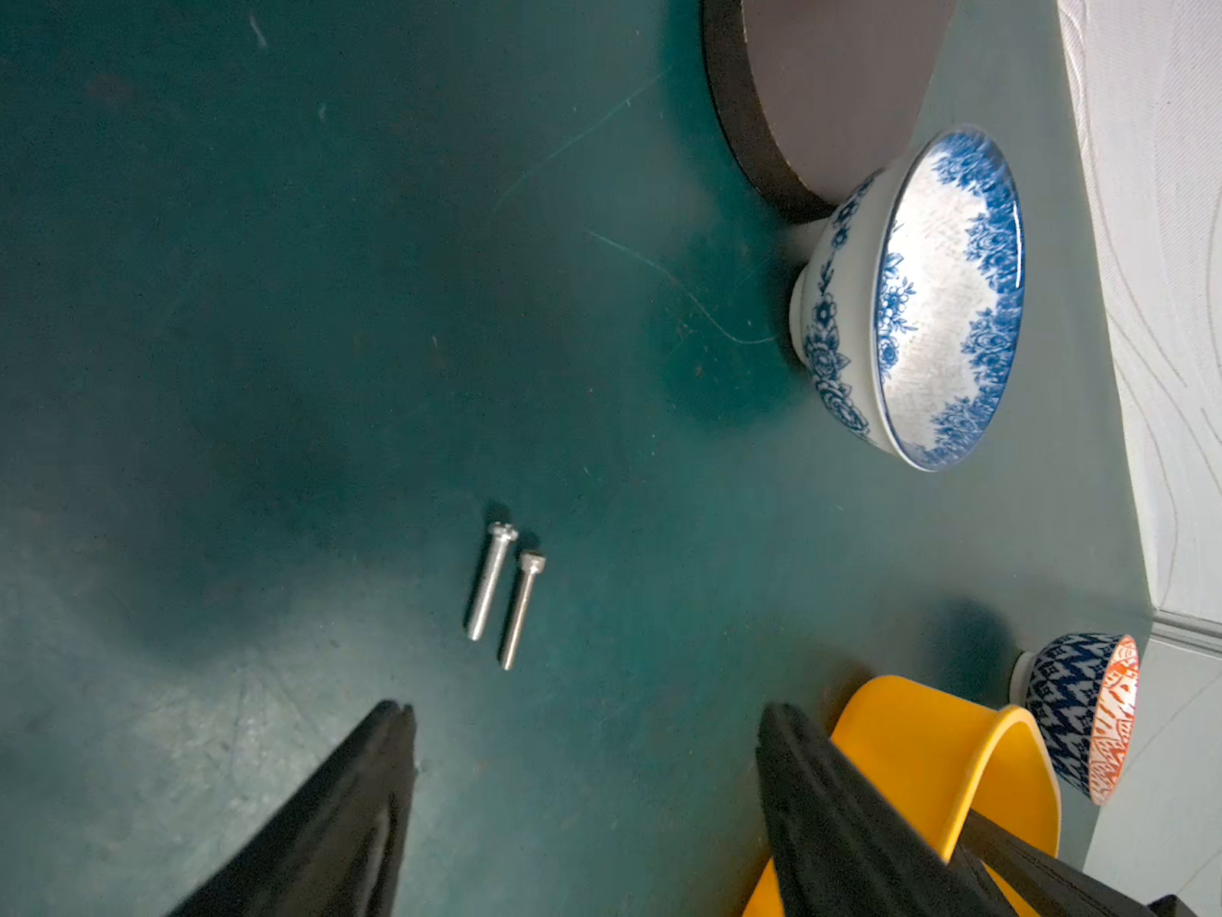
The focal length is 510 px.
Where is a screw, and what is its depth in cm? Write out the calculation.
Location: (531, 562)
Opposite edges: (510, 669), (533, 552)
Apparent size = √((533 - 510)² + (669 - 552)²) = 119 px
Real size ≈ 3.5 cm
Distance = focal length × real size / apparent size = 510 × 3.5 / 119 = 15.0 cm
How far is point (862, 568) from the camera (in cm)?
27.0
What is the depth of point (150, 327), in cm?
10.9
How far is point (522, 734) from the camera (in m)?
0.166
